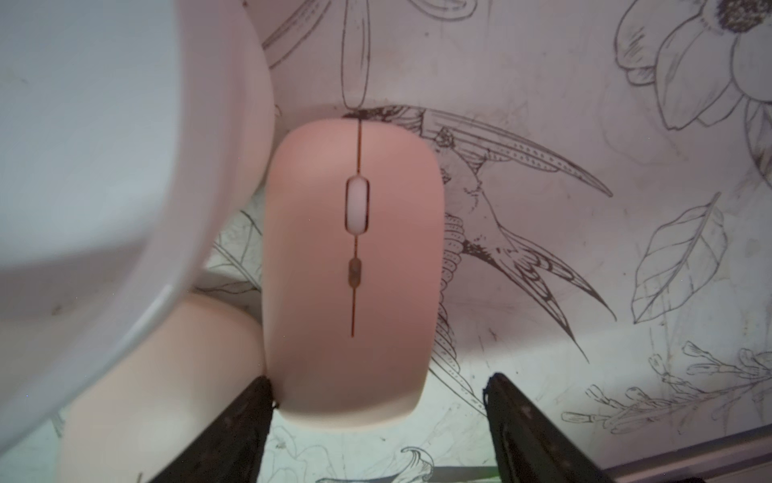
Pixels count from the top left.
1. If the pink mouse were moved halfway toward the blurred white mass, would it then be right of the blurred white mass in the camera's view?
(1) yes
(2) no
1
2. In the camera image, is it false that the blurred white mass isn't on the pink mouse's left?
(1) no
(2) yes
2
